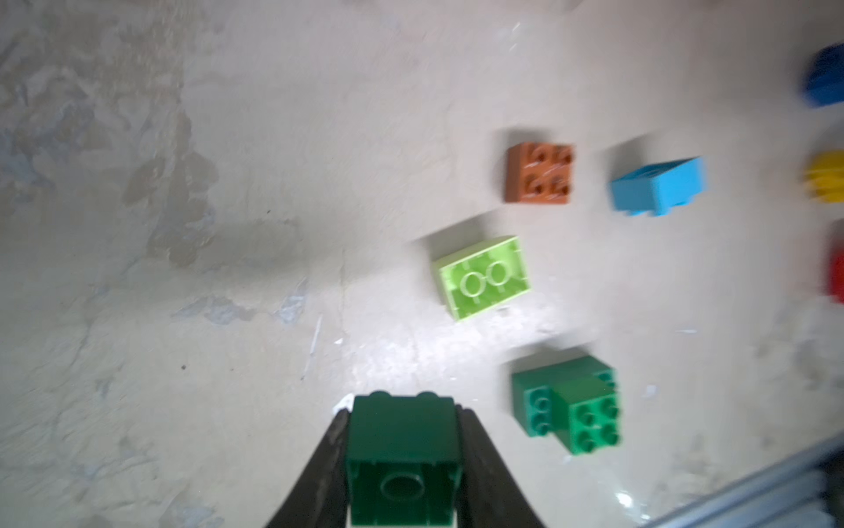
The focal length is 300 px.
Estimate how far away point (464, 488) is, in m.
0.072
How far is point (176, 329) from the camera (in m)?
0.158
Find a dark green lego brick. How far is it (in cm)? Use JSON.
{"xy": [402, 452], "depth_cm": 7.3}
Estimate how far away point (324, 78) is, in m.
0.155
